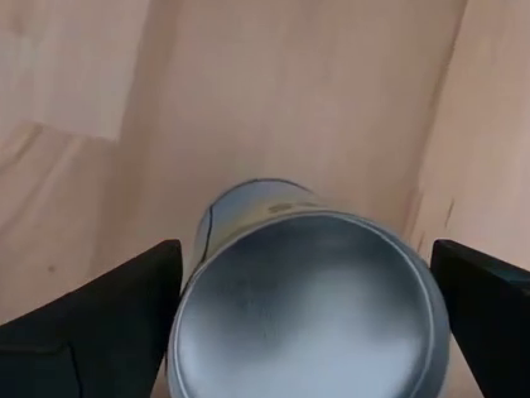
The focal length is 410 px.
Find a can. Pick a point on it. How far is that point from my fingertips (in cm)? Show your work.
Where the fingertips would meet: at (314, 254), depth ≈ 10.9 cm
Can: at (309, 329), depth ≈ 10.0 cm
Forward = object depth − fingertip depth = 10.0 − 10.9 = -0.9 cm
Right of the fingertips ≈ -0.2 cm
Down from the fingertips ≈ 1.7 cm
Total distance = √(forward² + right² + down²) = √((-0.9)² + (-0.2)² + 1.7²) = 1.9 cm
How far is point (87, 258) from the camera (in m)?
0.183
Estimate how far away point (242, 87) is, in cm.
18.6
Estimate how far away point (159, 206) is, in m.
0.185
